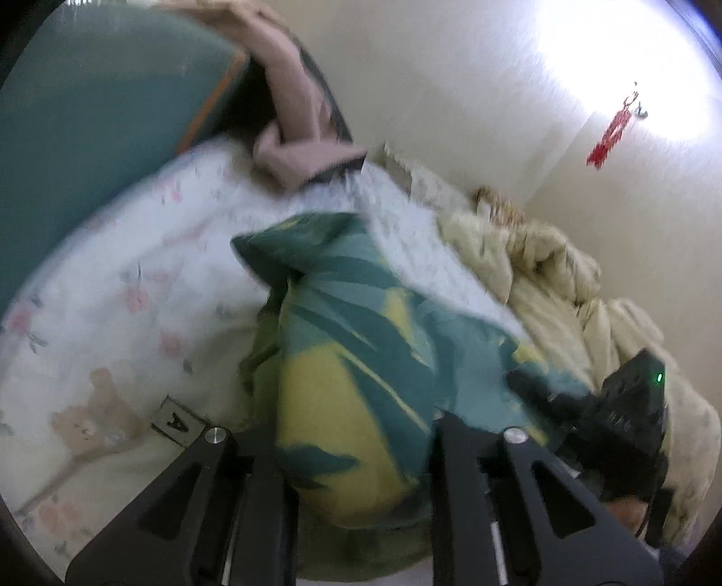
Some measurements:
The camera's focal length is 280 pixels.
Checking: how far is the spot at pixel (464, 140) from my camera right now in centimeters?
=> 116 cm
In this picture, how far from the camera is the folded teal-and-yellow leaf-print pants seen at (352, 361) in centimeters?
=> 8 cm
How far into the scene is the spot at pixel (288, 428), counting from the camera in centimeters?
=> 7 cm
